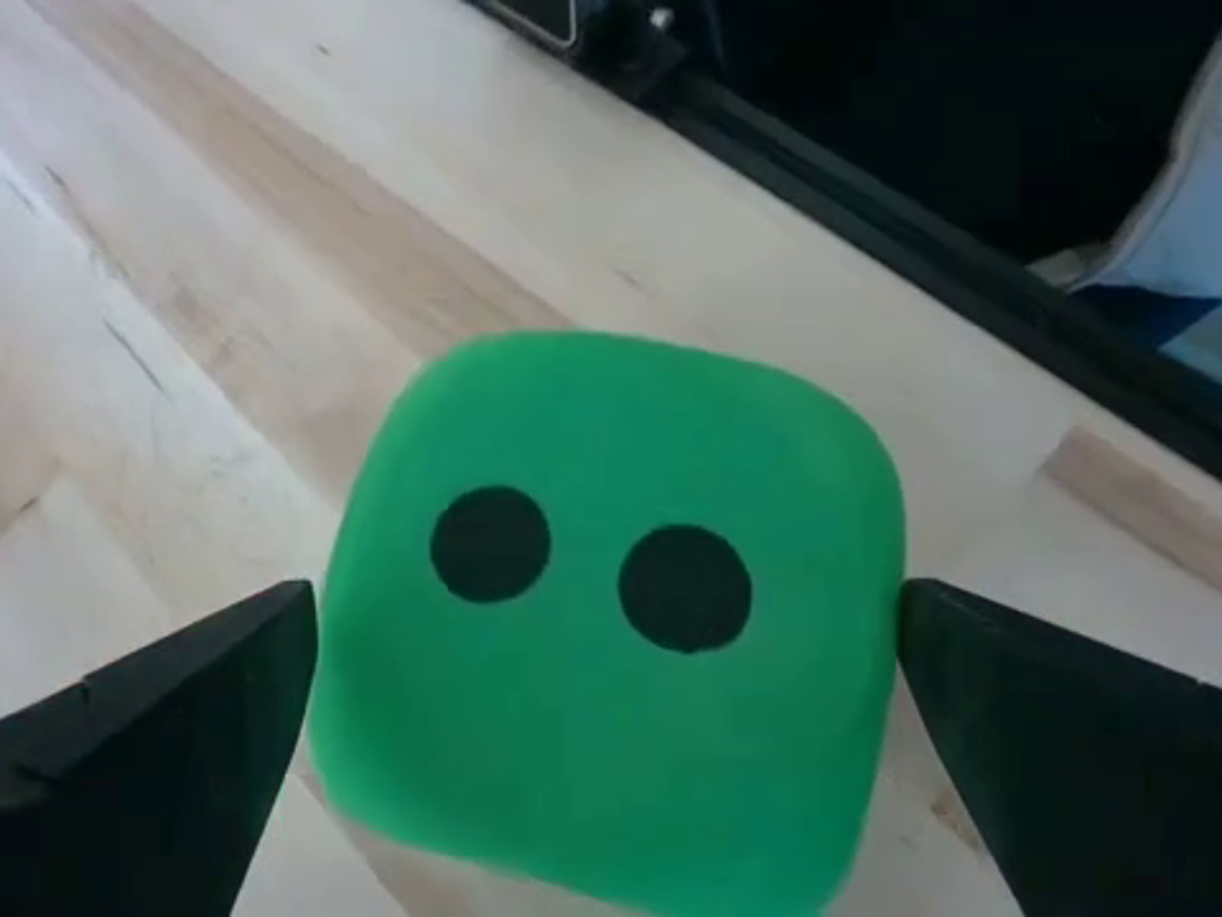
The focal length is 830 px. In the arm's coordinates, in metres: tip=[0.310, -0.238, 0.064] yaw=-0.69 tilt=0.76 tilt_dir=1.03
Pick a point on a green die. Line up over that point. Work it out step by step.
Green die: pixel (617, 571)
Where the gripper would land: (614, 616)
Offset right in the picture ≈ 0.001 m
Offset up in the picture ≈ 0.006 m
Picture right, in the arm's axes = (cos(yaw), sin(yaw)) = (cos(-0.69), sin(-0.69)) = (0.771, -0.637)
Picture up, in the arm's axes = (-sin(yaw), cos(yaw)) = (0.637, 0.771)
Move = offset right * picture right + offset up * picture up = 0.001 * (0.771, -0.637) + 0.006 * (0.637, 0.771) = (0.005, 0.004) m
Target = tip + move = (0.310, -0.238) + (0.005, 0.004) = (0.315, -0.234) m
Distance to move = sqrt(0.005^2 + 0.004^2) = 0.006 m
Lined up already (within 0.02 m)? 0.006 < 0.02, so yes
